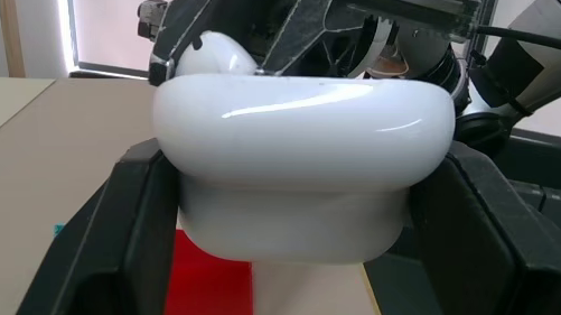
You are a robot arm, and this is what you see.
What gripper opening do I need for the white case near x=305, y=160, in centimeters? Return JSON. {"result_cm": 4.5}
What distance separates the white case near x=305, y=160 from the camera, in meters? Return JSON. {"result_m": 0.075}
